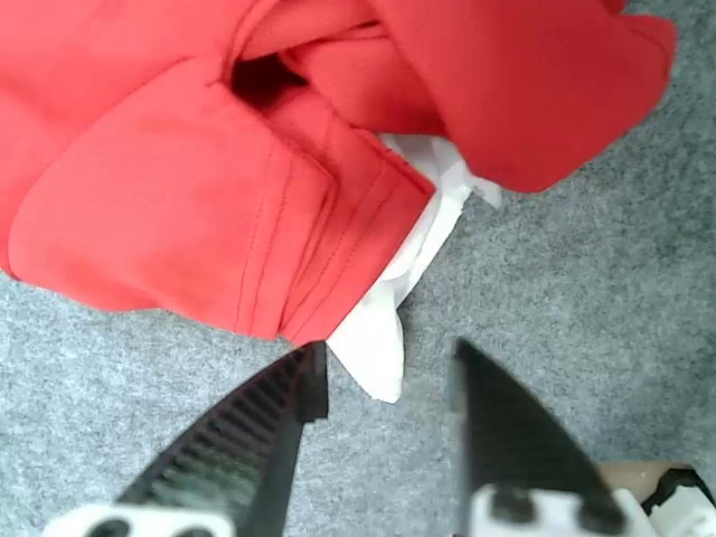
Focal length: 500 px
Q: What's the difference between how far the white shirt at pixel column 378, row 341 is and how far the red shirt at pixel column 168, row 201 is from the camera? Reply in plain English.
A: Around 1.9 in deeper.
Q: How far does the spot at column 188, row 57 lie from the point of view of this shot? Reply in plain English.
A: That's 4.9 in.
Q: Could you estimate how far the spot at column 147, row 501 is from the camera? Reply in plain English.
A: The camera is 3.1 in from the spot at column 147, row 501.
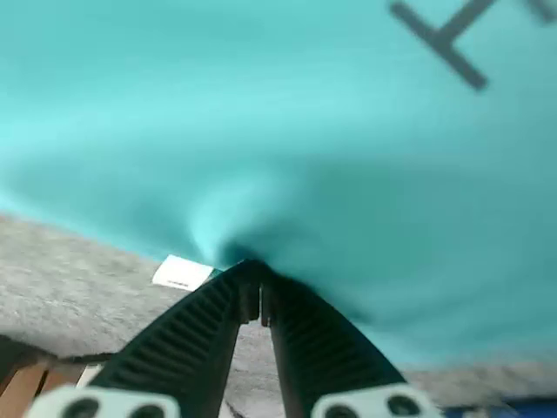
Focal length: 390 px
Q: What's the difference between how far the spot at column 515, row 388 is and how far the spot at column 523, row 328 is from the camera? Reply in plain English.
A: Around 1.1 in deeper.
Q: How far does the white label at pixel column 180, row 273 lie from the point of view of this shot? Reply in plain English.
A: That's 5.9 in.
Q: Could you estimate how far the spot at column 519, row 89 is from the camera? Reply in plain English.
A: The camera is 3.4 in from the spot at column 519, row 89.
